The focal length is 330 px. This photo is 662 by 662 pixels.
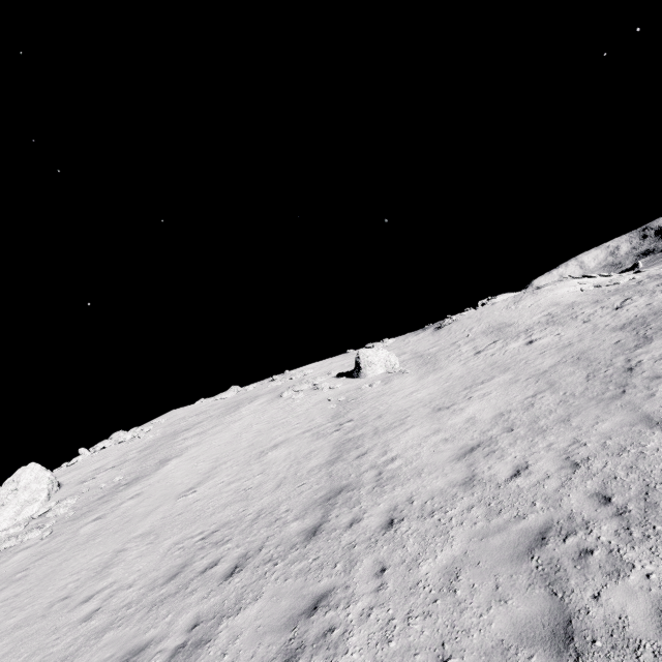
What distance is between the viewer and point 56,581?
11125 mm

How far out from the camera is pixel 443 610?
4.92 metres

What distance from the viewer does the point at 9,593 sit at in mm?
11594

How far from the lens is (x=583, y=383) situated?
10922mm

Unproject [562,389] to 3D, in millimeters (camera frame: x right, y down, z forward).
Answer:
(7759, 1961, 11109)

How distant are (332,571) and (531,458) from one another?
5215 mm

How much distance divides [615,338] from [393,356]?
13.4 m

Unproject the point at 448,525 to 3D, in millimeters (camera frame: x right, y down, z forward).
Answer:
(2383, 3958, 6719)

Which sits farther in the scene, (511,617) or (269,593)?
(269,593)

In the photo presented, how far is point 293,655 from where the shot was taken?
5.21 m

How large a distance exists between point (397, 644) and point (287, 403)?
782 inches

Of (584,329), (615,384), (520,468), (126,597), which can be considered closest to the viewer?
(520,468)

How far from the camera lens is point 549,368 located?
13.5 m

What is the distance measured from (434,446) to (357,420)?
6034 mm

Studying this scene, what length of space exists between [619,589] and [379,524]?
452 centimetres

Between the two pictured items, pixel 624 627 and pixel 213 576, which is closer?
pixel 624 627

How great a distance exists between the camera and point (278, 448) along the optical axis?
1630 centimetres

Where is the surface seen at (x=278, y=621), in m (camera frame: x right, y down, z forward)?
(-0.95, 5.28, 6.02)

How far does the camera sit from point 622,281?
28.0 metres

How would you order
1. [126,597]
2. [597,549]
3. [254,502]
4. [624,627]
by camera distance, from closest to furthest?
1. [624,627]
2. [597,549]
3. [126,597]
4. [254,502]

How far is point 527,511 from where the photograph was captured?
620 centimetres

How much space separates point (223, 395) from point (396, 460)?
1010 inches
